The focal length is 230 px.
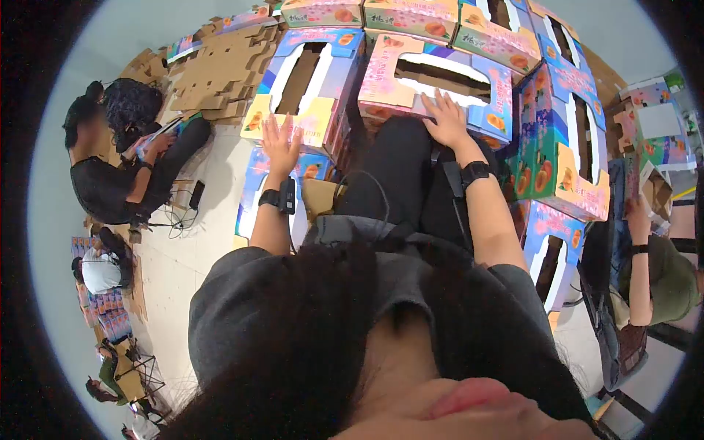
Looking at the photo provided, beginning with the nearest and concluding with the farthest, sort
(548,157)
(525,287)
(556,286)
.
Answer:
(525,287)
(548,157)
(556,286)

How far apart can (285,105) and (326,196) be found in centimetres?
32.6

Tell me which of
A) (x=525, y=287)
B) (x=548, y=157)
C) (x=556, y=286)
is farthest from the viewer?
(x=556, y=286)

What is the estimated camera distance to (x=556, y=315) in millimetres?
437

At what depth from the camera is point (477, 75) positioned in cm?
45.8

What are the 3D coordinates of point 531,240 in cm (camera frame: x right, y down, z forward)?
(39.7, 5.6, 44.6)

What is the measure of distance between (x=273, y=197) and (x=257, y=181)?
20.6cm

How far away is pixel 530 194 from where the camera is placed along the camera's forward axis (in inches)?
18.29

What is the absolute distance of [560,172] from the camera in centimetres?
35.4

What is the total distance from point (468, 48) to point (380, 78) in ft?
0.900

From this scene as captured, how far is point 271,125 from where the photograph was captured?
0.483 meters

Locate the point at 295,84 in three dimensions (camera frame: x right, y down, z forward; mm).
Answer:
(-227, -404, 567)

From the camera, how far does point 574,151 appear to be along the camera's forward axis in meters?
0.349

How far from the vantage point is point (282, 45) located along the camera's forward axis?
491mm

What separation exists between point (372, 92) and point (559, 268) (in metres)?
0.683

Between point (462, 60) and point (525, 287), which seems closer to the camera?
point (525, 287)

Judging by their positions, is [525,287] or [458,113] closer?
[525,287]

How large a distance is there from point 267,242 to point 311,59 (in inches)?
22.17

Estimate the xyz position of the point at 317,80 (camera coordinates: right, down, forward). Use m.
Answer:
(-0.137, -0.355, 0.493)

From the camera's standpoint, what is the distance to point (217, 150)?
99.0 centimetres

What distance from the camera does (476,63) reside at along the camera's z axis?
45.5 cm

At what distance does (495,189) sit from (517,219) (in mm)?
236

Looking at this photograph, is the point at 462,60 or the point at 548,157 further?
the point at 462,60
